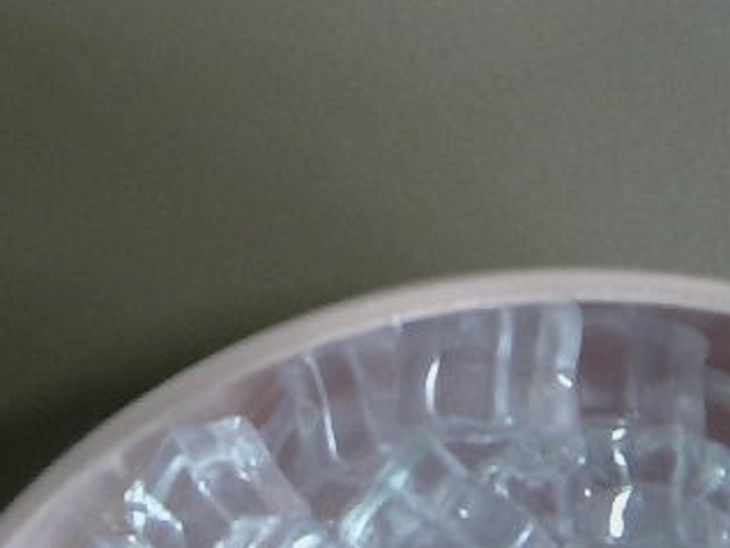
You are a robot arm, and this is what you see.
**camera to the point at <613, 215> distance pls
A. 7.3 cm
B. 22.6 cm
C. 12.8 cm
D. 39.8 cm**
B

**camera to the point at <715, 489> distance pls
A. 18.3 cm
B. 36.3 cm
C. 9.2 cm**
A

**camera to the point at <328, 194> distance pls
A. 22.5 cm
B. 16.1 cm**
A

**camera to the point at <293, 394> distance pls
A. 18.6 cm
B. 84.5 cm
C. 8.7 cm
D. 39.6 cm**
A

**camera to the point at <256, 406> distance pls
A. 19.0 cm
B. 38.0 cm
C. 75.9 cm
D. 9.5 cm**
A

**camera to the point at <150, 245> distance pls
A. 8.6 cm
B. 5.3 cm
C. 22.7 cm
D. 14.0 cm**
C

